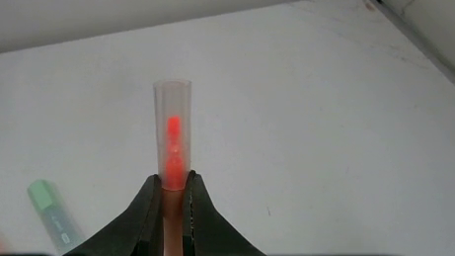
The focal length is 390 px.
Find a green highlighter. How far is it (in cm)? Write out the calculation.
Pixel: (43, 195)
Edges: (41, 221), (63, 209)
Apparent size = sqrt((63 - 41)^2 + (221 - 209)^2) = 25 px
True size: about 2.4 cm
Depth = focal length * true size / apparent size = 390 * 2.4 / 25 = 37.4 cm
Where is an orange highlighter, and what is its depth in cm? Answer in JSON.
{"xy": [177, 129], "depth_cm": 14.1}
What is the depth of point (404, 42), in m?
0.550
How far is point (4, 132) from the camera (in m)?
0.512
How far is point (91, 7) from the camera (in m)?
0.650
